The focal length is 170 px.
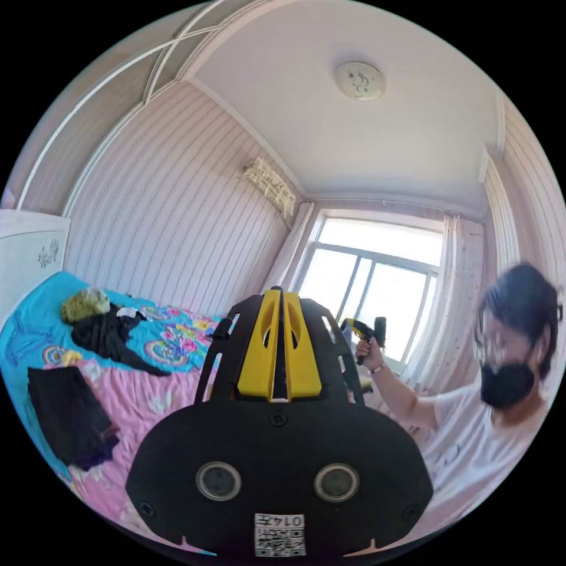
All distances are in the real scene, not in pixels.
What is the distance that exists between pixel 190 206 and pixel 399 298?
10.583ft

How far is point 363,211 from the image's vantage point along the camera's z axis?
2.61 m

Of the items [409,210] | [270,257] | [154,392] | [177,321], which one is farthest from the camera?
[270,257]

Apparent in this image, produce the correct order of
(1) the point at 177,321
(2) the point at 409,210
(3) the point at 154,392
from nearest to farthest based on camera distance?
1. (3) the point at 154,392
2. (1) the point at 177,321
3. (2) the point at 409,210

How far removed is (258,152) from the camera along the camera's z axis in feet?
7.18

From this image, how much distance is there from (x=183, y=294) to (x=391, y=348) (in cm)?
305.7

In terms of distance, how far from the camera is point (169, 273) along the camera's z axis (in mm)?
1865

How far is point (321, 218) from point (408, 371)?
3.08m

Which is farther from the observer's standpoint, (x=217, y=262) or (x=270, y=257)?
(x=270, y=257)

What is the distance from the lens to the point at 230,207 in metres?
2.23

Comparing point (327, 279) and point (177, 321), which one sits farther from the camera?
point (327, 279)

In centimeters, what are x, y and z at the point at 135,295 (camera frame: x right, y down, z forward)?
(-185.8, 8.8, 157.8)

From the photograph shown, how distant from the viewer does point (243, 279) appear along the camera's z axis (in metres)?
2.80

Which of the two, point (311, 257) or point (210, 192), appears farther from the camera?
point (311, 257)

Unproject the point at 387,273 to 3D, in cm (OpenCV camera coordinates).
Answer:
(166.7, -24.9, 239.3)

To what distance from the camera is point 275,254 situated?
3.15 metres

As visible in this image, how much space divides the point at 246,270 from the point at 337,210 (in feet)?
6.84

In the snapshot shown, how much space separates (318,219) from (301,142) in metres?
1.51

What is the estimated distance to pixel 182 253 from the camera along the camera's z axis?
192.6 cm

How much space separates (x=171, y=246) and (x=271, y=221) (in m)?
1.74

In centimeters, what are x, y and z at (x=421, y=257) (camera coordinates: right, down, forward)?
(222.9, -50.7, 211.9)

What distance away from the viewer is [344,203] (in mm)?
2823

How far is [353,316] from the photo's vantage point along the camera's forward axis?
2.44 m
